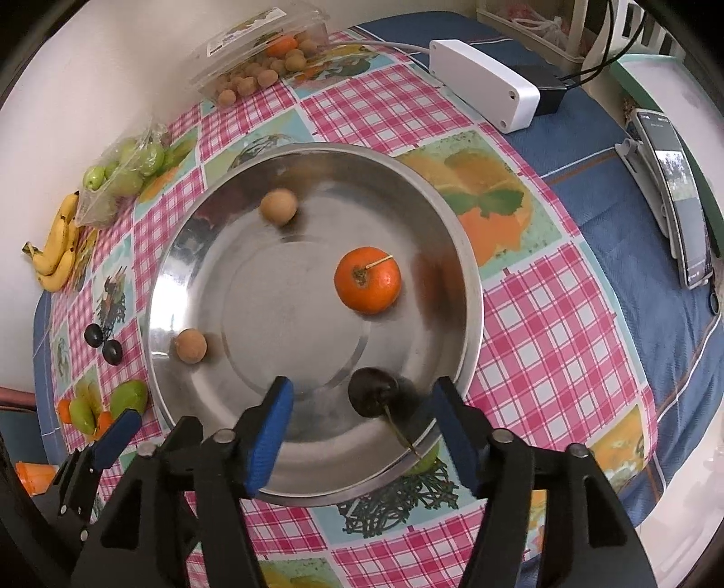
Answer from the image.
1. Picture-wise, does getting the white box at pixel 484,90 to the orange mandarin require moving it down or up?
down
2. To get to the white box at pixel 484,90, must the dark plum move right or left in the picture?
right
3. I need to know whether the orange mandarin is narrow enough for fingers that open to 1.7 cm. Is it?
no
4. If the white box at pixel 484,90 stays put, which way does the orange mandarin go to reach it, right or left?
right
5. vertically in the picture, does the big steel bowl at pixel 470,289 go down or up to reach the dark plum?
down
